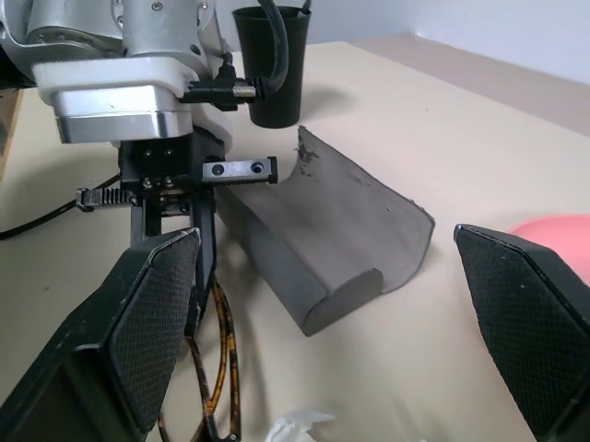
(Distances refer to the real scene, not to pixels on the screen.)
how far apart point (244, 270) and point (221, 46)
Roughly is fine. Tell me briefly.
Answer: roughly 138 mm
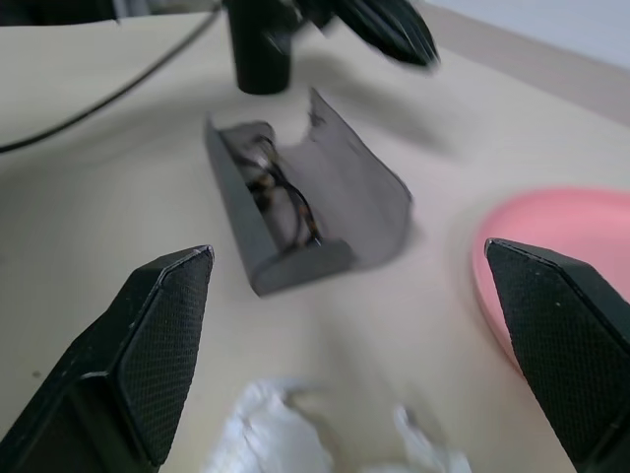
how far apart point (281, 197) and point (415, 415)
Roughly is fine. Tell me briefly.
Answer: roughly 159 mm
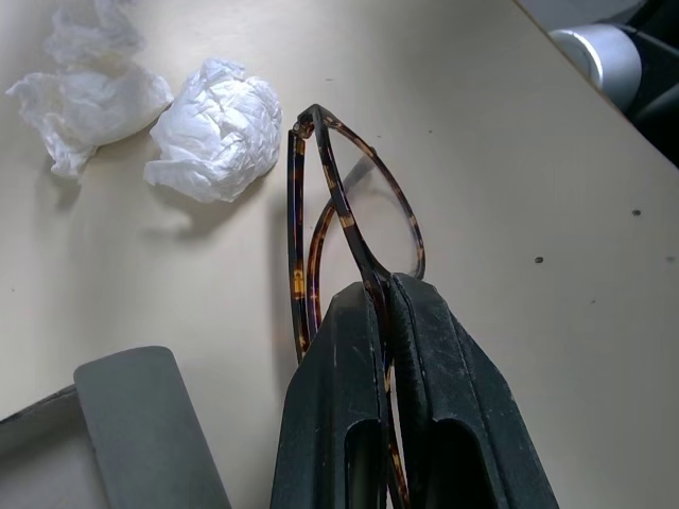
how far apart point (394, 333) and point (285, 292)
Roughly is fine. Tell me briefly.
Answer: roughly 64 mm
